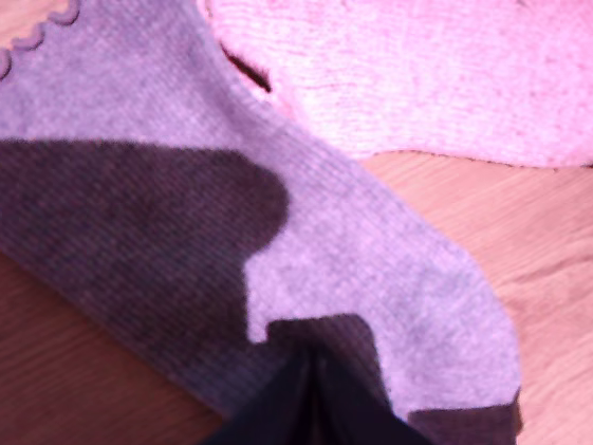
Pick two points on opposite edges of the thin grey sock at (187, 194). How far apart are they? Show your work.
Real span ≈ 17.8 cm
Opposite edges: (0, 52), (514, 444)
Span in the image = √((514 - 0)² + (444 - 52)²) = 646 px
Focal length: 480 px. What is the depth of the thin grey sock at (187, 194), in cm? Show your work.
Depth = focal length × real span / span in the image = 480 × 17.8 / 646 = 13.2 cm
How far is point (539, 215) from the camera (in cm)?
16.1
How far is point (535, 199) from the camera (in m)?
0.162
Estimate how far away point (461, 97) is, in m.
0.157
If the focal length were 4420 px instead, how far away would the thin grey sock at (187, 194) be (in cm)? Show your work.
Depth = focal length × real span / span in the image = 4420 × 17.8 / 646 = 121.8 cm
